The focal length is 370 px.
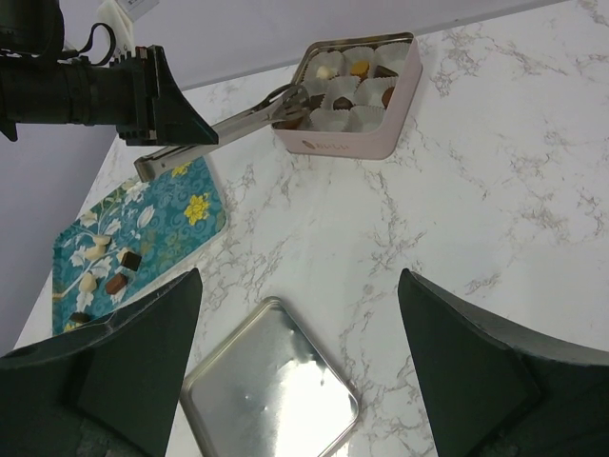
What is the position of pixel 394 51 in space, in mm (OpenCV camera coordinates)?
(136, -264, 548)

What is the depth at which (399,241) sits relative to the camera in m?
0.451

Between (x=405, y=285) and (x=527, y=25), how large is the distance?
21.68 inches

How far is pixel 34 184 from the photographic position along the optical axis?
780 millimetres

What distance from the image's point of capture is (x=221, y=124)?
18.55 inches

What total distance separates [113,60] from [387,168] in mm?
346

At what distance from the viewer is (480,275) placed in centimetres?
39.3

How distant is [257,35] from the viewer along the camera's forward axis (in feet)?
2.285

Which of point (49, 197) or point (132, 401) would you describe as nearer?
point (132, 401)

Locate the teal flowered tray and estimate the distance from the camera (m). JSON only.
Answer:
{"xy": [142, 228], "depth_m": 0.669}

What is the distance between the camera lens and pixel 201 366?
0.489 meters

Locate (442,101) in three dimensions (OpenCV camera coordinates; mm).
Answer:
(194, -178, 513)

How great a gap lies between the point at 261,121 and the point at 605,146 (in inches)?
15.76

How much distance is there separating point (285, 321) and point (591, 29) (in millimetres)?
532

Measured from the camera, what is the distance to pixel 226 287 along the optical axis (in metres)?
0.533

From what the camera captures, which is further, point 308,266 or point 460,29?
point 460,29

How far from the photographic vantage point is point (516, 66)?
0.487 m

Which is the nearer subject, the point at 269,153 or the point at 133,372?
the point at 133,372

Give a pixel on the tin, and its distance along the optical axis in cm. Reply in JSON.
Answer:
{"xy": [328, 145], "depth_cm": 52.9}
